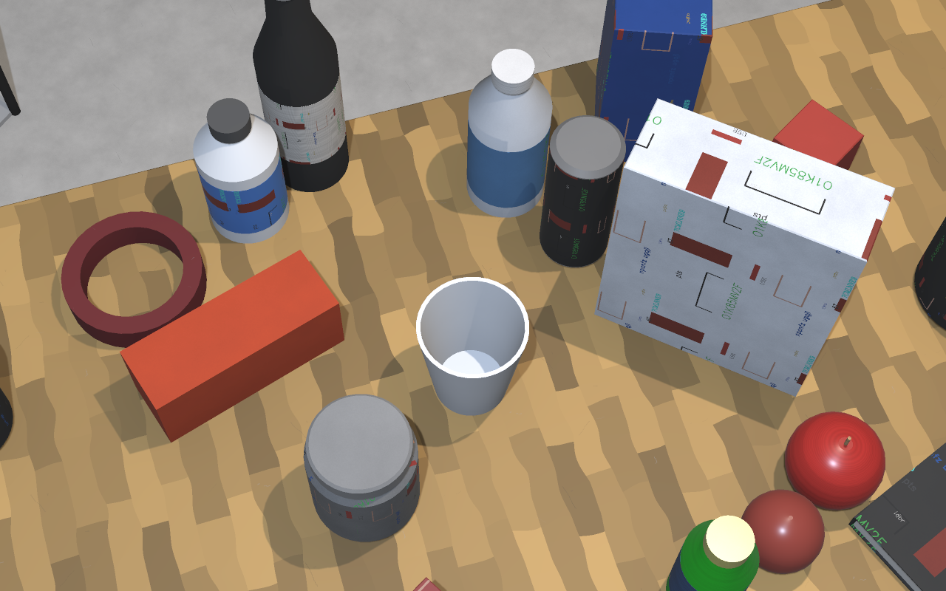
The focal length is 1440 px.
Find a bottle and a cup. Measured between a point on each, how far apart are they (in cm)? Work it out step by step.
Bottle: pixel (241, 173), depth ≈ 102.8 cm
Cup: pixel (471, 342), depth ≈ 105.6 cm
Gap in the image plane ≈ 20.5 cm
Depth gap = 105.6 − 102.8 = 2.8 cm
Distance = √(gap in the image plane² + depth gap²) = √(20.5² + 2.8²) = 20.7 cm
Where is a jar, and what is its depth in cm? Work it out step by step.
Position in the image: (362, 467)
Edge pixels: (305, 470), (418, 465)
Apparent span = √((418 − 305)² + (470 − 465)²) = 113 px
Real span ≈ 7.4 cm
Depth = focal length × real span / apparent span = 1440 × 7.4 / 113 = 94.3 cm
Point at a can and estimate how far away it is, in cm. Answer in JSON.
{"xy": [581, 190], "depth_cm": 100.1}
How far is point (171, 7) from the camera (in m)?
2.344
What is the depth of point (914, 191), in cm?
114.0
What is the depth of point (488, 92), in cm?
101.9
